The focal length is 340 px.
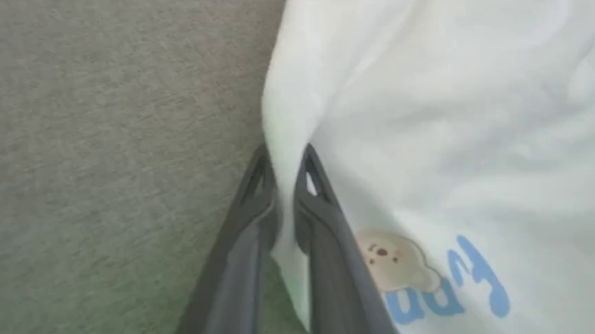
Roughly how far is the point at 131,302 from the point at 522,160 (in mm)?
157

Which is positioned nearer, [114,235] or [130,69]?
[114,235]

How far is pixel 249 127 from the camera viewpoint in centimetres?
11.9

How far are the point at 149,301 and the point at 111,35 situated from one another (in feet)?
0.312

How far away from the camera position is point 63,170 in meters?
0.095

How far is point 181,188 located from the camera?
104 mm

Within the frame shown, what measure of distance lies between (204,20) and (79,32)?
48 mm

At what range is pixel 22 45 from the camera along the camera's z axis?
0.347ft

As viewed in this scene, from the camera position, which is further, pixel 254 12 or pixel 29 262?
pixel 254 12

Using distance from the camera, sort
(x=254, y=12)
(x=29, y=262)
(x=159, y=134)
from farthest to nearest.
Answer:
(x=254, y=12) → (x=159, y=134) → (x=29, y=262)

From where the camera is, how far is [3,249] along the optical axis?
0.084m

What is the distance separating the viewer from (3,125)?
95 mm

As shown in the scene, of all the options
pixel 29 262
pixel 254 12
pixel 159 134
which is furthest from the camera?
pixel 254 12

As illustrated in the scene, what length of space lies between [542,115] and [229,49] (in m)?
0.146

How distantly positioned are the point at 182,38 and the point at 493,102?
0.136 meters

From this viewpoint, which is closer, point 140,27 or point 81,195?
point 81,195

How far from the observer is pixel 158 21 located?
0.413ft

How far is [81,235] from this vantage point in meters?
0.091

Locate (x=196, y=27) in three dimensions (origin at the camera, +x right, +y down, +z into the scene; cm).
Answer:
(-4.2, -5.8, 13.0)

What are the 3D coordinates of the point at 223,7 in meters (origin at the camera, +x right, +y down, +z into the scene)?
(-0.032, -0.070, 0.138)

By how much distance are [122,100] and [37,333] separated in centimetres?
7.0

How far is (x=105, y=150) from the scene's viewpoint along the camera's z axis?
10.1 centimetres

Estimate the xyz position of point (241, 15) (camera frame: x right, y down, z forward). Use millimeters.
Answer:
(-25, -67, 139)
